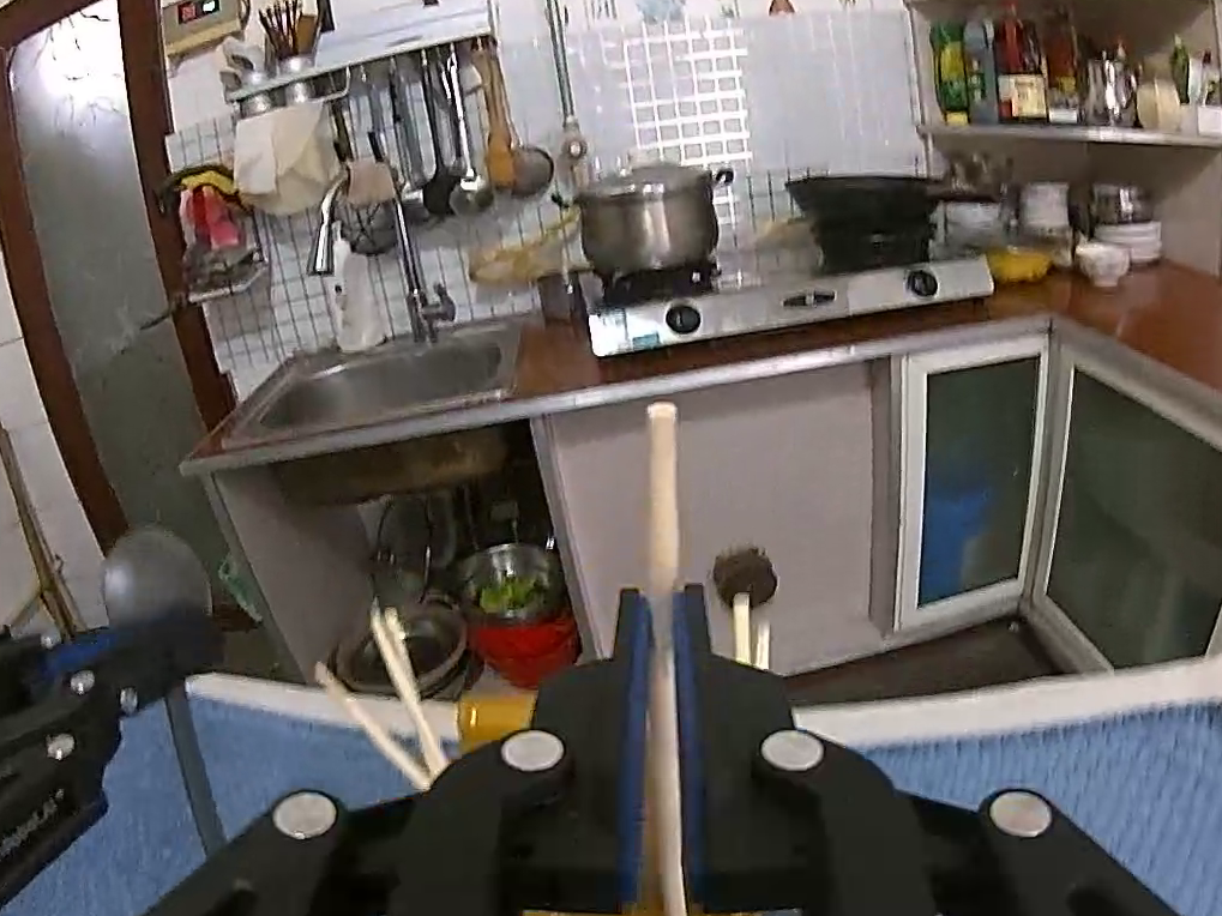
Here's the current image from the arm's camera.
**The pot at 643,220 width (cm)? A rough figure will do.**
23

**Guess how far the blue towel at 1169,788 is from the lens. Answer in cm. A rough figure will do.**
34

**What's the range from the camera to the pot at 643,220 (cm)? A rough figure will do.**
120

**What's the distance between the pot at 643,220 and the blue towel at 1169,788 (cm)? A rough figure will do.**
109

